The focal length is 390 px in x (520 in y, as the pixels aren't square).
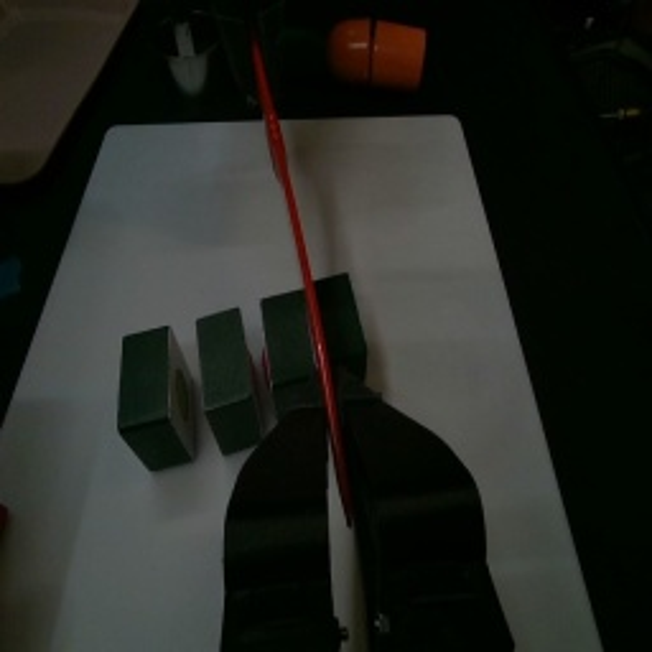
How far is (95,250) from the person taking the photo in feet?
0.748

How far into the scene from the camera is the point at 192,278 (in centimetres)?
21.7

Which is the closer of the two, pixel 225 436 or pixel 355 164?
pixel 225 436

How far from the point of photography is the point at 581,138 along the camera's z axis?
259mm

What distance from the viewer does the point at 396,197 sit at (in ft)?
0.783

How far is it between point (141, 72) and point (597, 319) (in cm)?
33.8

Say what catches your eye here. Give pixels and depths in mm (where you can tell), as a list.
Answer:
- red knife (286, 192)
- white cutting board (497, 281): 210 mm

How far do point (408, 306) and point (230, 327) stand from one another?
0.094 meters

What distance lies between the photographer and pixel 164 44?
28.2 centimetres

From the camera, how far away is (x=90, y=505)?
0.547 feet

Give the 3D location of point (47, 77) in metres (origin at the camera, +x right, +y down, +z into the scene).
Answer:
(-0.220, -0.151, 0.307)

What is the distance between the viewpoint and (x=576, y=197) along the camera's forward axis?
0.775 feet

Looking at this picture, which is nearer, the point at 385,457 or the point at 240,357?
the point at 385,457

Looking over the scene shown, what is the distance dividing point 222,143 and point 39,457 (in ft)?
0.574

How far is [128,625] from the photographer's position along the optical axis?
0.147 metres

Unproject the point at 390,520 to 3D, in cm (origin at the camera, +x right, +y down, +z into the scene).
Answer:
(1.2, 2.7, 7.4)

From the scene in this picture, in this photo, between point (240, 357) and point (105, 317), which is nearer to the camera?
point (240, 357)

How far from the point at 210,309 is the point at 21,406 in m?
0.095
